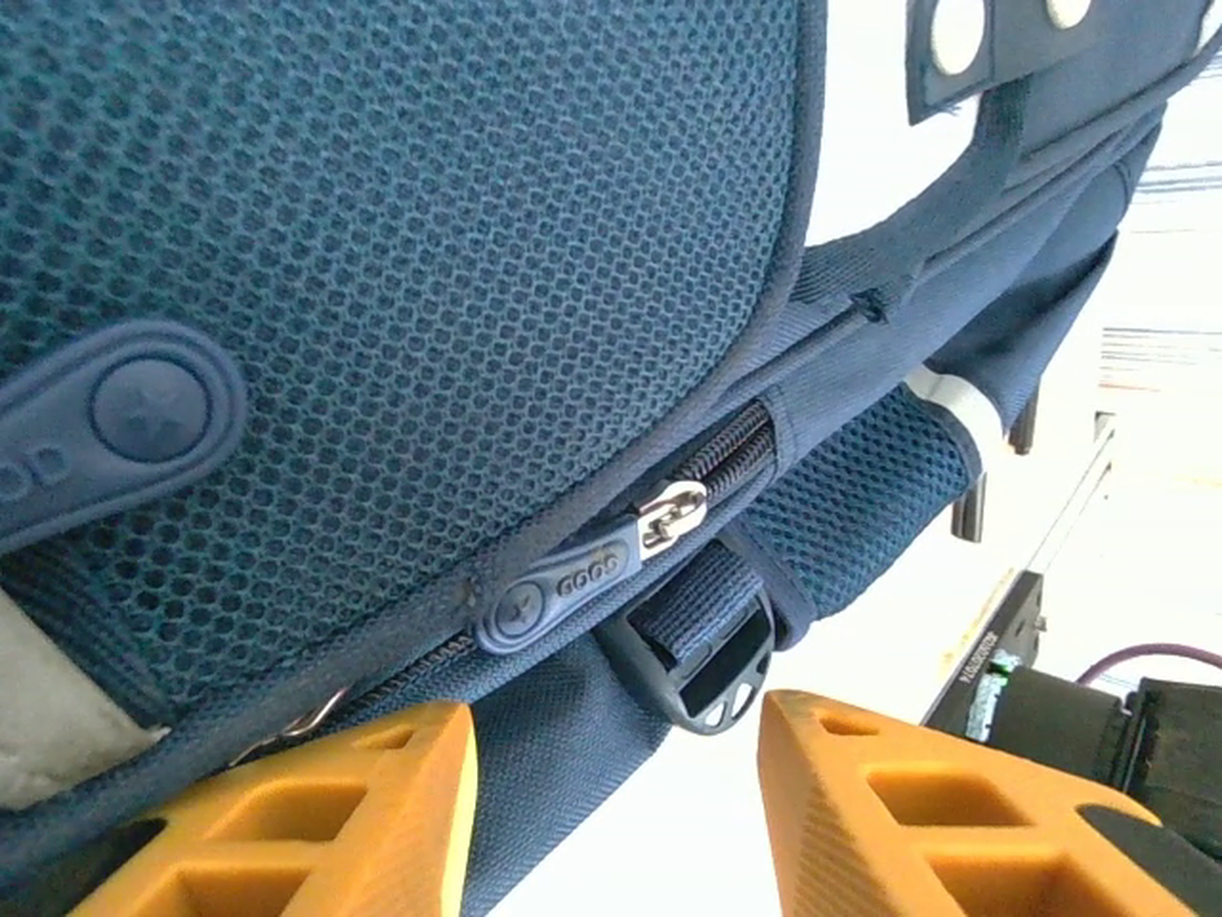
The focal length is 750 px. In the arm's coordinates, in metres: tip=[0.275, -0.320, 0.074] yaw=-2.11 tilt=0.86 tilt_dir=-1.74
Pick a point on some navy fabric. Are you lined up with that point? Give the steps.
Navy fabric: pixel (562, 734)
Spot straight below the gripper: (525, 683)
Gap right in the image ≈ 0.011 m
Gap up in the image ≈ -0.014 m
Image right, in the arm's axes = (cos(yaw), sin(yaw)) = (cos(-2.11), sin(-2.11)) = (-0.513, -0.858)
Image up, in the arm's axes = (-sin(yaw), cos(yaw)) = (0.858, -0.513)
Move = gap right × image right + gap up × image up = 0.011 × (-0.513, -0.858) + (-0.014) × (0.858, -0.513) = (-0.018, -0.002) m
Target = tip + move = (0.275, -0.320) + (-0.018, -0.002) = (0.257, -0.322) m
Distance to move = √((-0.018)² + (-0.002)²) = 0.018 m
Lined up (within 0.02 m)? 0.018 < 0.02, so yes
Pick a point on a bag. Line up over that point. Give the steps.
Bag: pixel (440, 367)
Spot straight below the gripper: (525, 683)
Gap right in the image ≈ -0.022 m
Gap up in the image ≈ 0.046 m
Image right, in the arm's axes = (cos(yaw), sin(yaw)) = (cos(-2.11), sin(-2.11)) = (-0.513, -0.858)
Image up, in the arm's axes = (-sin(yaw), cos(yaw)) = (0.858, -0.513)
Move = gap right × image right + gap up × image up = -0.022 × (-0.513, -0.858) + 0.046 × (0.858, -0.513) = (0.051, -0.005) m
Target = tip + move = (0.275, -0.320) + (0.051, -0.005) = (0.326, -0.325) m
Distance to move = √(0.051² + (-0.005)²) = 0.051 m
Already lined up (within 0.02 m)? 0.051 ≥ 0.02, so no
